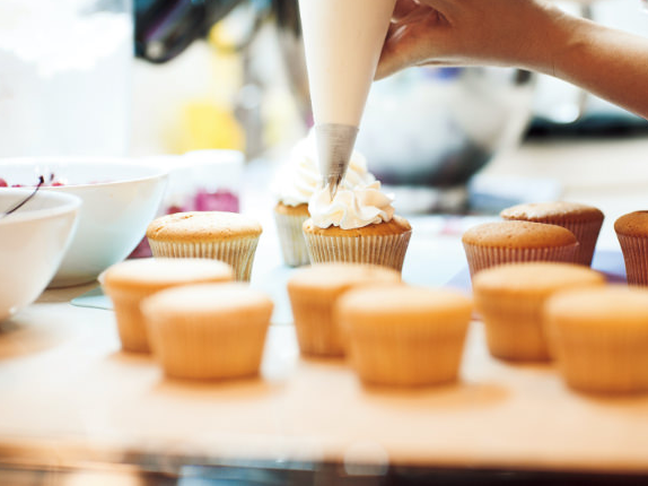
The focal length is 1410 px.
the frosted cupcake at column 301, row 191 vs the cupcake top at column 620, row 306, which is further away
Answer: The frosted cupcake
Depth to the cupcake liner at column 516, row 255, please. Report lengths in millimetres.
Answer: ~825 mm
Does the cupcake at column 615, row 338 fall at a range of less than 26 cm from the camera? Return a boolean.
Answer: False
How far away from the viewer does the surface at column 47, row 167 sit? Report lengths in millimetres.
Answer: ~903 mm
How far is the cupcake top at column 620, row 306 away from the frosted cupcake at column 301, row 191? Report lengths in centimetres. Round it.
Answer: ~35 cm
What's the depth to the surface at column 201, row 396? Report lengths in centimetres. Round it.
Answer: ~67 cm
